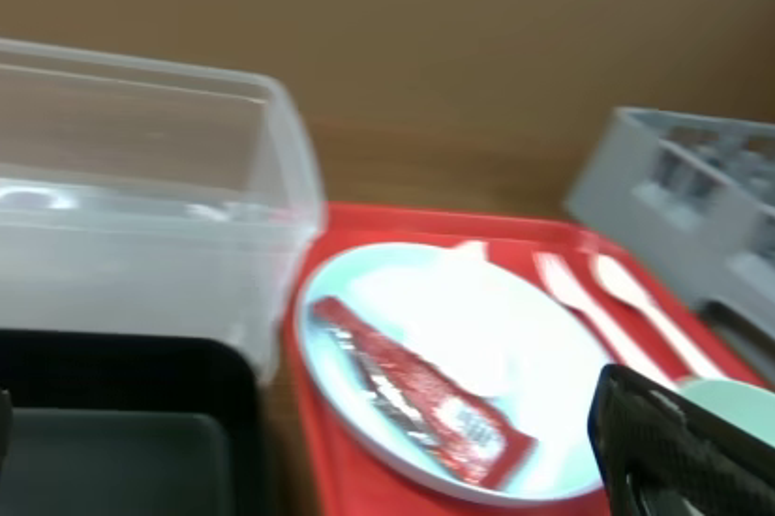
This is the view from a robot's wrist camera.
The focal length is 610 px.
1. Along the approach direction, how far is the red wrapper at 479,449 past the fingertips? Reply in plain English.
13.7 cm forward.
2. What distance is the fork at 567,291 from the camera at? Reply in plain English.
It's 43.3 cm away.
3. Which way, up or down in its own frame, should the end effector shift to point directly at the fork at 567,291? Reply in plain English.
You'd move down.
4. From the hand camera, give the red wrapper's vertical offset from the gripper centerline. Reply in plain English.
Roughly 17.6 cm down.
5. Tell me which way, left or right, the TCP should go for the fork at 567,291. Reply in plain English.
I'm going with right.
